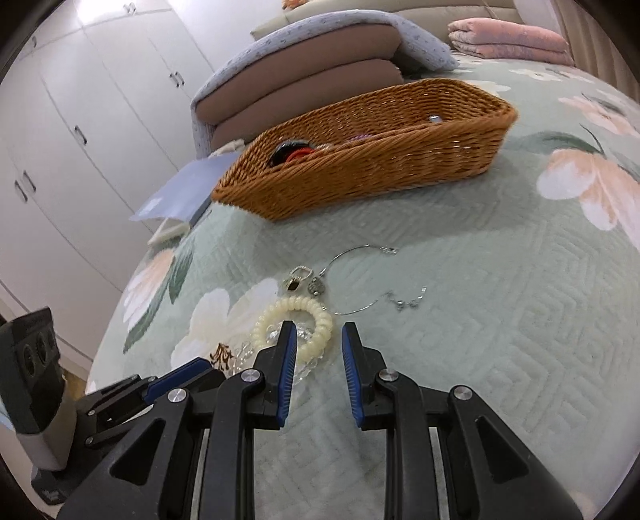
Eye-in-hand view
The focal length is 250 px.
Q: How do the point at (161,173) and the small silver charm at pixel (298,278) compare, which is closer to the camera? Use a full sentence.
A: Between the small silver charm at pixel (298,278) and the point at (161,173), the nearer to the camera turns out to be the small silver charm at pixel (298,278).
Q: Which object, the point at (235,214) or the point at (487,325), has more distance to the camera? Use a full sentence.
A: Between the point at (235,214) and the point at (487,325), the greater distance from the camera belongs to the point at (235,214).
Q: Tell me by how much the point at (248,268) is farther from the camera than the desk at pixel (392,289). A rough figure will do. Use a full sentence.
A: This image doesn't seem to have a desk in it.
